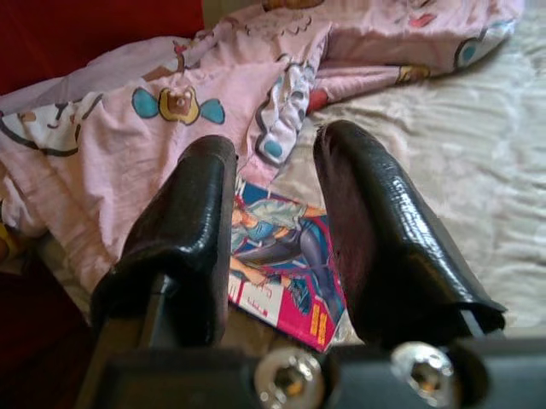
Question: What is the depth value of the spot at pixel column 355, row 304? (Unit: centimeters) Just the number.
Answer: 8.7

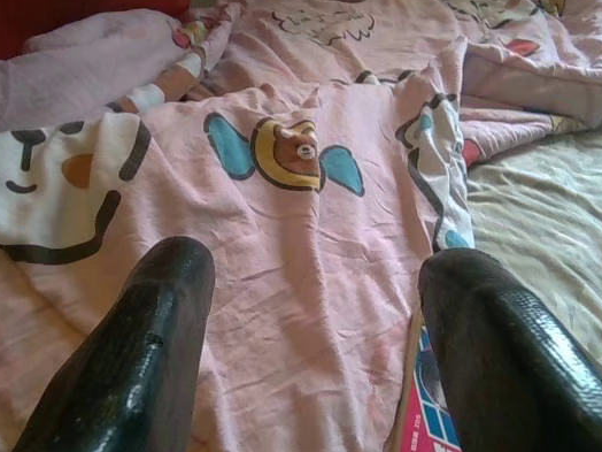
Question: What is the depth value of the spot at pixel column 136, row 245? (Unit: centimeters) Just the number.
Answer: 26.5

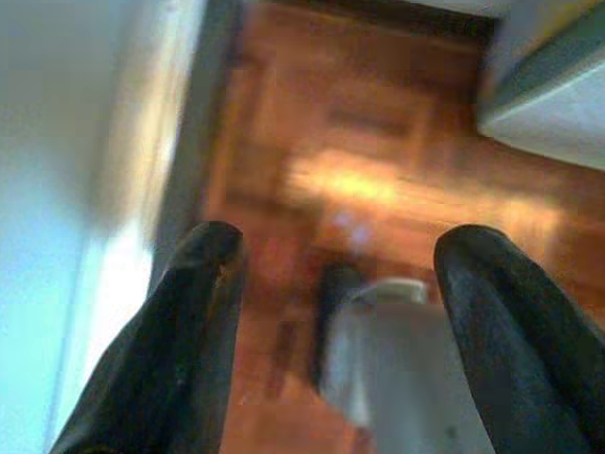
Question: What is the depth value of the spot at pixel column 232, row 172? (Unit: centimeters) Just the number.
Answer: 62.9

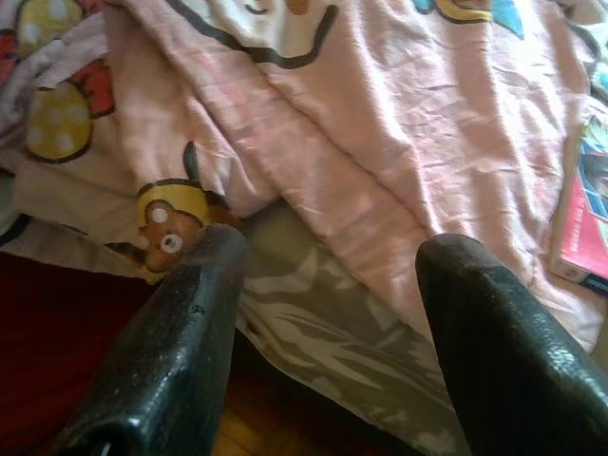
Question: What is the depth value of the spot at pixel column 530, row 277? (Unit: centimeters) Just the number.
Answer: 23.7

